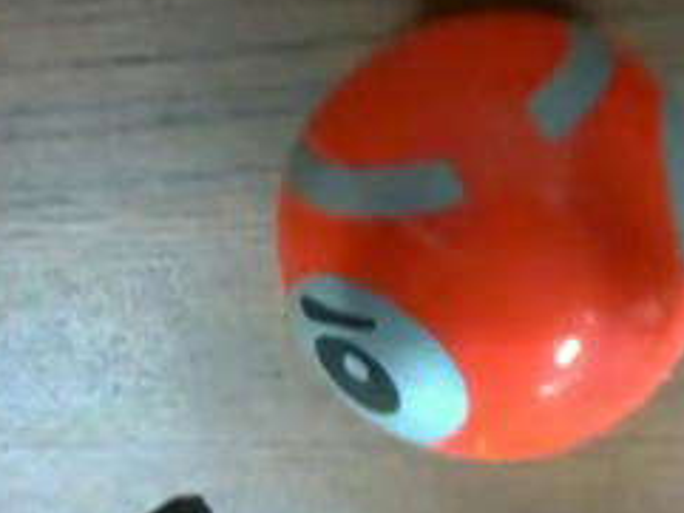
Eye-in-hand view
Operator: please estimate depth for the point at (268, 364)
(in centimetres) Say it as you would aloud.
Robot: nineteen centimetres
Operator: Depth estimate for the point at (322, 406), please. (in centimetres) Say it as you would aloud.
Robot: nineteen centimetres
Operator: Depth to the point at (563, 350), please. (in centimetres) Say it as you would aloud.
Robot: ten centimetres
